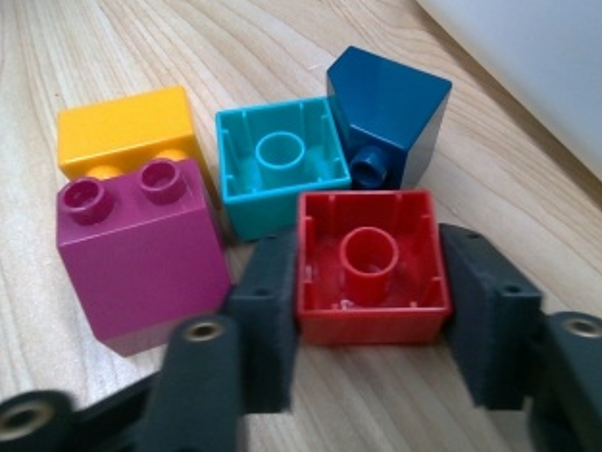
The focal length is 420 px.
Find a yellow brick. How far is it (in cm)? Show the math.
Pixel: (124, 129)
Edge pixels: (66, 175), (196, 146)
Size in pixels = √((196 - 66)² + (175 - 146)²) = 133 px
Physical size ≈ 3.1 cm
Distance = focal length × physical size / size in pixels = 420 × 3.1 / 133 = 9.8 cm
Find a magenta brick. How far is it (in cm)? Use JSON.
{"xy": [137, 262], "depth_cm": 8.8}
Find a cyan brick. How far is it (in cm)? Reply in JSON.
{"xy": [281, 162], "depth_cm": 11.5}
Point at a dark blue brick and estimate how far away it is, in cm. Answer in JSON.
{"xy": [389, 108], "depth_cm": 10.4}
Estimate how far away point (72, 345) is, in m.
0.104
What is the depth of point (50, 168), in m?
0.134
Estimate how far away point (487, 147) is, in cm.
13.9
